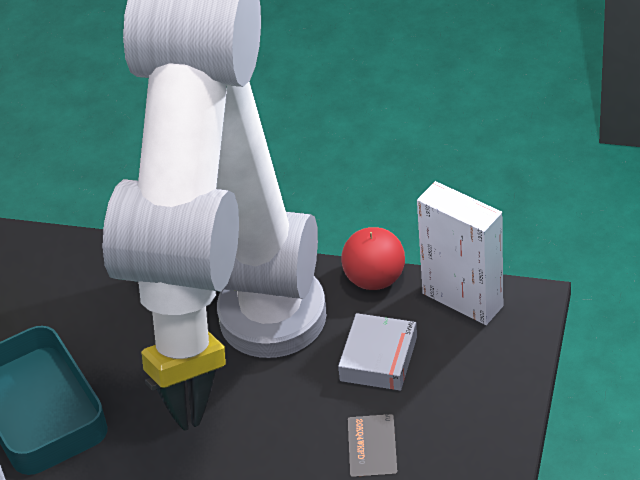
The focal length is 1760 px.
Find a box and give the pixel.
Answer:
(378, 351)

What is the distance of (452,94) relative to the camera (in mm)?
3441

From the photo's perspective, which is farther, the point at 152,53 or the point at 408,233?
the point at 408,233

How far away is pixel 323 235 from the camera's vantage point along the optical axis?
320.5 cm

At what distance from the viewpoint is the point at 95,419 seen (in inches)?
80.95

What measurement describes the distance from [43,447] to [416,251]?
1245 mm

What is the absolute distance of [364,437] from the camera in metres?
2.056

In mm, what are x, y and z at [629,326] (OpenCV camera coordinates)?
(526, 147, 2997)

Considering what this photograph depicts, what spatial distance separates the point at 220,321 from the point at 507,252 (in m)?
1.081

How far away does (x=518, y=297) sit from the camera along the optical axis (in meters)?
2.187

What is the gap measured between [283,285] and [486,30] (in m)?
1.619

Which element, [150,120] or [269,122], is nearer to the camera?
[150,120]

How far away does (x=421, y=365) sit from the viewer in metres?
2.125

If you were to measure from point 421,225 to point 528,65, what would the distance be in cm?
143.8

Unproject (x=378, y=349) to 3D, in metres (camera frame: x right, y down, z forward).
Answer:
(0.070, 0.131, 2.110)

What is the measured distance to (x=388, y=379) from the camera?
2.090 meters

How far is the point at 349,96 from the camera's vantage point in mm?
3462

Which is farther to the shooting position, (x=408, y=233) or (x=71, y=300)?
(x=408, y=233)

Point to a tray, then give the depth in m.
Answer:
[45,402], 2.129 m
